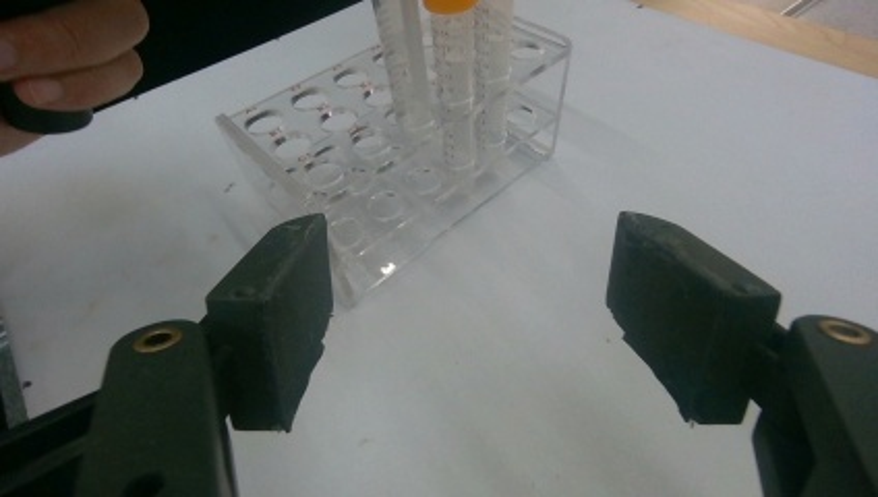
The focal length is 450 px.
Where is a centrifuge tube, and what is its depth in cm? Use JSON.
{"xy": [404, 50], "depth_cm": 17.5}
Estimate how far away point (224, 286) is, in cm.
7.4
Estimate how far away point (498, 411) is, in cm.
18.4
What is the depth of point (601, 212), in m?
0.24
